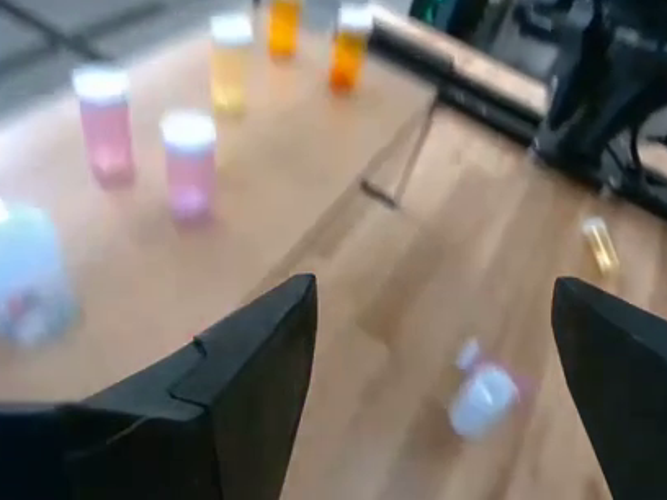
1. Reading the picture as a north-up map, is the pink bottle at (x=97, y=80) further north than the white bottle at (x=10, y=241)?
yes
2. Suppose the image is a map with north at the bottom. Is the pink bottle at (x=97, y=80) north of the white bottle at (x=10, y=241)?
no
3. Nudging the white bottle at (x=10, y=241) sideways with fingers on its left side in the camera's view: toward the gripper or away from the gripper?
toward the gripper
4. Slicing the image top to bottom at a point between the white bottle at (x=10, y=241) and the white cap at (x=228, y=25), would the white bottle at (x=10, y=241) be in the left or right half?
left
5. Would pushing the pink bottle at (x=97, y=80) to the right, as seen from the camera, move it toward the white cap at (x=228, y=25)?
yes
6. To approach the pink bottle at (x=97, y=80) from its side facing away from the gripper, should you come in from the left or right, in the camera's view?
left
